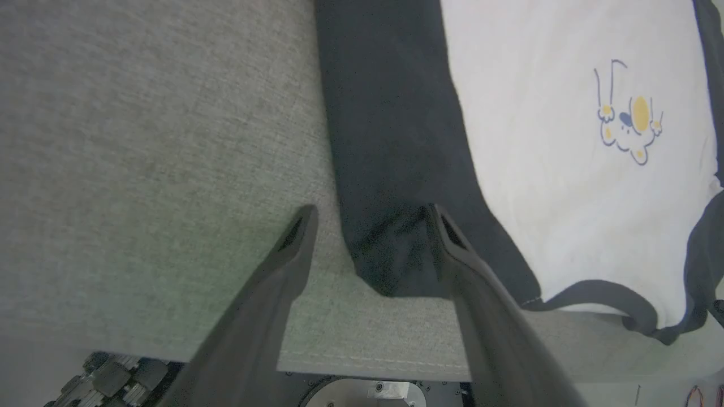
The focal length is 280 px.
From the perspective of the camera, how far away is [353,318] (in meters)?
0.119

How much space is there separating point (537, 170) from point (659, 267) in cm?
14.9

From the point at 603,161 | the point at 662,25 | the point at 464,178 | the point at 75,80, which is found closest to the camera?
the point at 75,80

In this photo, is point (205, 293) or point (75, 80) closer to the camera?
point (75, 80)

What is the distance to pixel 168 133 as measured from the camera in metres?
0.086

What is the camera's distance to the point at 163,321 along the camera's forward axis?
96 millimetres

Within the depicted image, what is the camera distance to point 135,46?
3.13 inches

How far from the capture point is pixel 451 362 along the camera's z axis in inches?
5.59

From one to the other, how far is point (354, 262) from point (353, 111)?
0.061m

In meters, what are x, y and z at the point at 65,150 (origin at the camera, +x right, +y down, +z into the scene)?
(-0.088, -0.013, 0.078)

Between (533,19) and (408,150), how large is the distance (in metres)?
0.092

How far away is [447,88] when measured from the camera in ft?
0.373

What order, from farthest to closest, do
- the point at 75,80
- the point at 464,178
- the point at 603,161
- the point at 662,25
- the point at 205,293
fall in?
the point at 662,25 → the point at 603,161 → the point at 464,178 → the point at 205,293 → the point at 75,80

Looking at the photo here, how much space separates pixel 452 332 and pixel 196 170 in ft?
0.448

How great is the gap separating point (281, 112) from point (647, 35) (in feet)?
0.817

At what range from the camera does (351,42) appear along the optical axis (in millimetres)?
99

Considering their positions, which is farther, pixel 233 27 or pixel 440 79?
pixel 440 79

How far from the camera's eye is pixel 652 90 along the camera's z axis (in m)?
0.177

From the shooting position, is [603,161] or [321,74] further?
[603,161]

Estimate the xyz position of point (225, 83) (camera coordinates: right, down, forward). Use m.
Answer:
(-0.044, -0.036, 0.090)

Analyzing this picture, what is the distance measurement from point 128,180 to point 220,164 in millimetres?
28

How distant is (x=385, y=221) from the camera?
116 mm

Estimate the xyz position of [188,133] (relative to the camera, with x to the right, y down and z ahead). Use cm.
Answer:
(-5.5, -1.9, 8.8)
